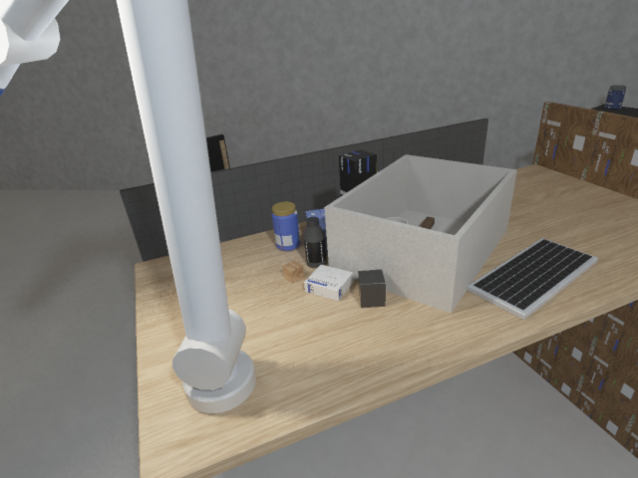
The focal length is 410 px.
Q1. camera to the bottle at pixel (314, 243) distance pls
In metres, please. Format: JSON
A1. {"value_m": 0.974}

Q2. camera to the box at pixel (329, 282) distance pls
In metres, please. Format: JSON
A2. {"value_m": 0.905}

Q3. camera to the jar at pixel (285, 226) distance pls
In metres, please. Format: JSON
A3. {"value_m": 1.048}

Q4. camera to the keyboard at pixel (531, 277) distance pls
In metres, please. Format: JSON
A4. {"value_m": 0.885}

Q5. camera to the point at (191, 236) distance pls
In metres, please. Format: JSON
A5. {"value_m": 0.527}

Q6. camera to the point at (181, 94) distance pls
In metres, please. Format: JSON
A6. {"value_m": 0.447}

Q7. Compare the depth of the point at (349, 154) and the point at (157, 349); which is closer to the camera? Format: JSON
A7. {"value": "point at (157, 349)"}

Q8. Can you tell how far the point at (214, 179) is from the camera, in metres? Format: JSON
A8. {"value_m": 1.361}

